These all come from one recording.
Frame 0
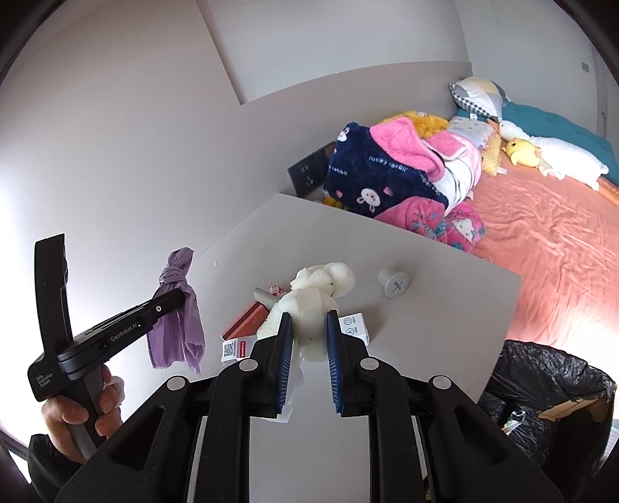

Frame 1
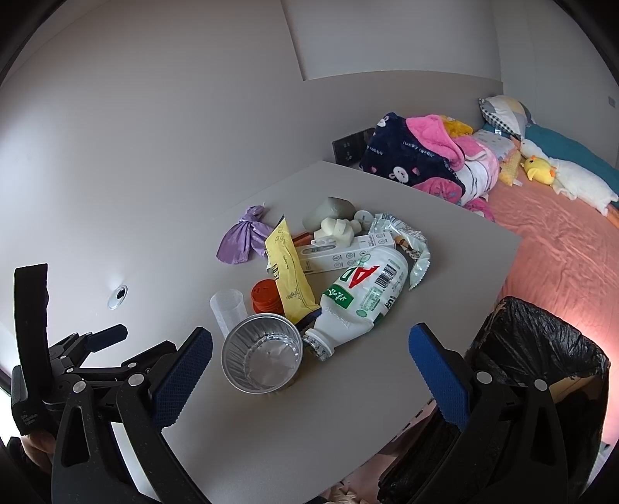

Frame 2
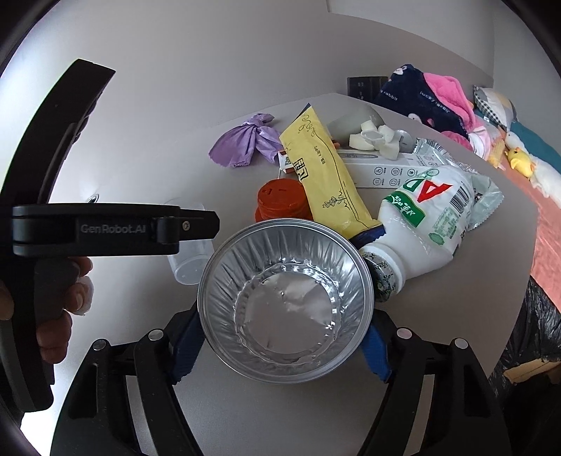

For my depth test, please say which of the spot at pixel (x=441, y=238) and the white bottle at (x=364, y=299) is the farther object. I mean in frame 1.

the spot at pixel (x=441, y=238)

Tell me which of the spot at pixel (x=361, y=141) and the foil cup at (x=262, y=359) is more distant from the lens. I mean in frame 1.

the spot at pixel (x=361, y=141)

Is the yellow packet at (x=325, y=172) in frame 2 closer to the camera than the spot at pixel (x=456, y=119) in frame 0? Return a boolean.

true

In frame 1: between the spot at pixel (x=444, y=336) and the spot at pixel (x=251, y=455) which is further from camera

the spot at pixel (x=444, y=336)

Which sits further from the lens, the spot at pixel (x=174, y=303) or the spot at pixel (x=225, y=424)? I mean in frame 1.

the spot at pixel (x=174, y=303)

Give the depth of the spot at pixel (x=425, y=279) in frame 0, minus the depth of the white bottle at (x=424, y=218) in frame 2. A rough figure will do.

14cm

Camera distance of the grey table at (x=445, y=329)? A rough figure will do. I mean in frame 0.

around 22cm

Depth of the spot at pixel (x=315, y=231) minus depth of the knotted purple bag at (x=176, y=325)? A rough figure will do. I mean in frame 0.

around 19cm

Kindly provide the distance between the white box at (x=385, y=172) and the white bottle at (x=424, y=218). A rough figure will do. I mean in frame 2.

around 7cm

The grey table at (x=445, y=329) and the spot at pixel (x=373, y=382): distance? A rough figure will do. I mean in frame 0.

around 19cm

